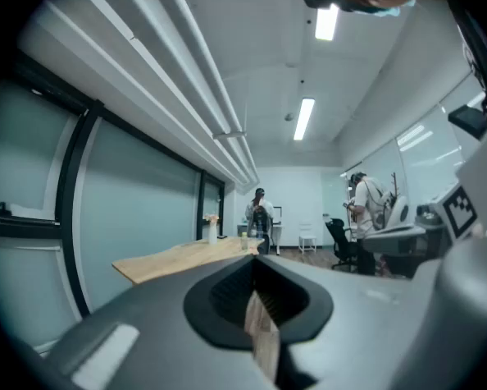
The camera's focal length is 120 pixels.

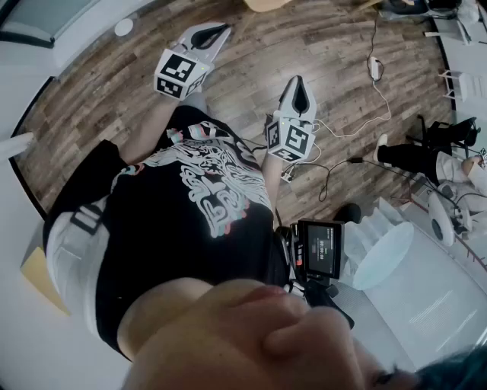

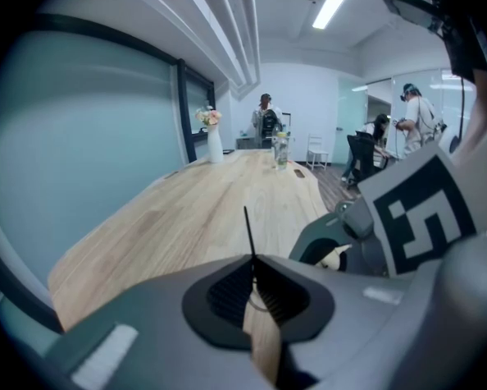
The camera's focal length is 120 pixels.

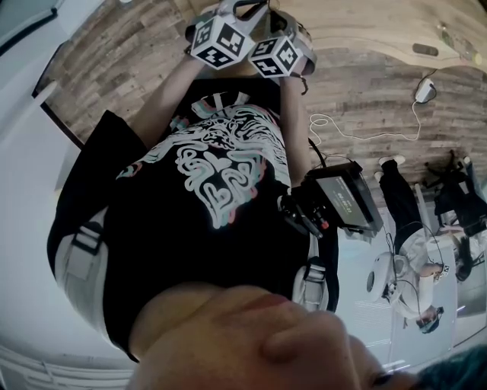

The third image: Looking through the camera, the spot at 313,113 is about 2.51m away.
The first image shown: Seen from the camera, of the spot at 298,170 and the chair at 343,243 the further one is the spot at 298,170.
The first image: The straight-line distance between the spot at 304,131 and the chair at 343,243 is 2.46m.
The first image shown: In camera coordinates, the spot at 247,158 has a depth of 2.08m.
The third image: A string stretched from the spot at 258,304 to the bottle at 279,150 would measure 0.58m.
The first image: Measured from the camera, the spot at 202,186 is 2.06m away.
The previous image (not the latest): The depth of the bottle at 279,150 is 0.56m.
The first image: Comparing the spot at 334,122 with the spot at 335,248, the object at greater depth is the spot at 334,122.
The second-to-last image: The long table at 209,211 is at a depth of 0.33m.
